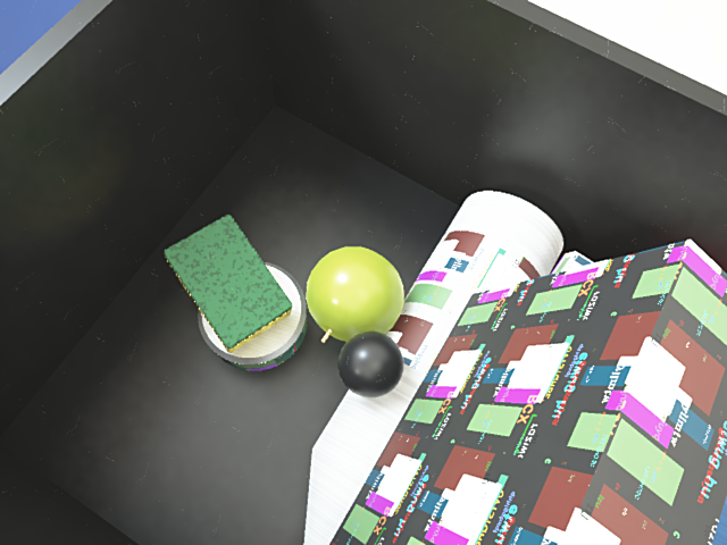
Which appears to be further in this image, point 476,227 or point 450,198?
point 450,198

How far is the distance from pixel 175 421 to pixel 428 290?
0.223 m

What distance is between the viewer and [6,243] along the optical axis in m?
0.328

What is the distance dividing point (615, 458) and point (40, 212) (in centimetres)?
33.7

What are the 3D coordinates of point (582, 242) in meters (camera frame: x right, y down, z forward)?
(0.181, -0.025, 0.457)

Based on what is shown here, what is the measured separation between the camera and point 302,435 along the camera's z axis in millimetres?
435

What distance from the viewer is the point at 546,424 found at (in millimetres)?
231

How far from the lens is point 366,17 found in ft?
1.245

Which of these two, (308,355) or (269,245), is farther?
(269,245)

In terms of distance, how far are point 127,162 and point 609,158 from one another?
1.079ft

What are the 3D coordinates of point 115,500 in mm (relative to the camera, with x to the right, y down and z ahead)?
(-185, 170, 412)

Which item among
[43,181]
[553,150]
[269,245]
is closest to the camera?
[43,181]

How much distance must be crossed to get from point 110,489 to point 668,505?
0.376m

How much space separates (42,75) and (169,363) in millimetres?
240

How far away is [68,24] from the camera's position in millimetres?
297

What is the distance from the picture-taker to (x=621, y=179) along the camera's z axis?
1.230ft

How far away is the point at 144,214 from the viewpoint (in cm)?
44.1

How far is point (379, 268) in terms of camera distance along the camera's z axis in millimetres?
378

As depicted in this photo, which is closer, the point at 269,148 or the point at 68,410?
the point at 68,410

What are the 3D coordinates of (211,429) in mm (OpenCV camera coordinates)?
(-119, 123, 433)

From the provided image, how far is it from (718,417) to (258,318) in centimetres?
28.3

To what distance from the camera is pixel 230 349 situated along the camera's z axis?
15.64 inches

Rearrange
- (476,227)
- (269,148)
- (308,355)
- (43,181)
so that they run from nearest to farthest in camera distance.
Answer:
(43,181) < (476,227) < (308,355) < (269,148)
